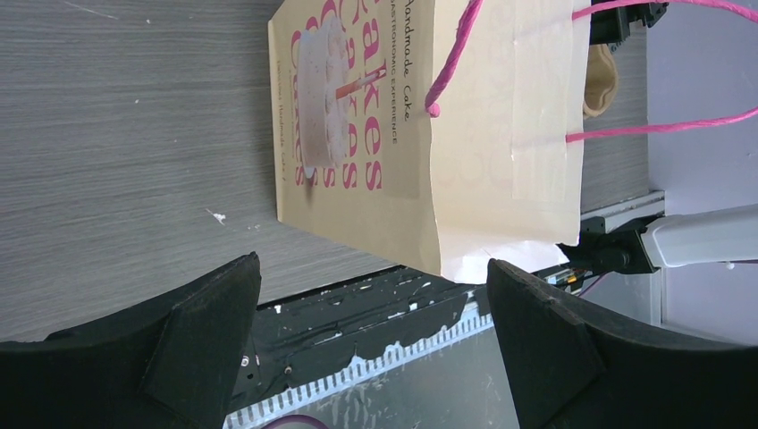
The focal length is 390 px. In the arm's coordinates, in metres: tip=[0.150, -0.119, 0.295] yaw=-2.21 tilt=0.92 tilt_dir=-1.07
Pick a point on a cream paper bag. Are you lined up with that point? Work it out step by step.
Cream paper bag: pixel (366, 145)
Spot straight below the gripper: (243, 217)
Gap right in the image ~ 0.038 m
Gap up in the image ~ 0.056 m
Image right, in the arm's axes = (cos(yaw), sin(yaw)) = (cos(-2.21), sin(-2.21)) = (-0.597, -0.803)
Image up, in the arm's axes = (-sin(yaw), cos(yaw)) = (0.803, -0.597)
Move = gap right * image right + gap up * image up = 0.038 * (-0.597, -0.803) + 0.056 * (0.803, -0.597) = (0.022, -0.064) m
Goal = tip + move = (0.150, -0.119) + (0.022, -0.064) = (0.172, -0.183) m
Length of the move = sqrt(0.022**2 + (-0.064)**2) = 0.068 m
Lined up (within 0.02 m)? 0.068 >= 0.02, so no
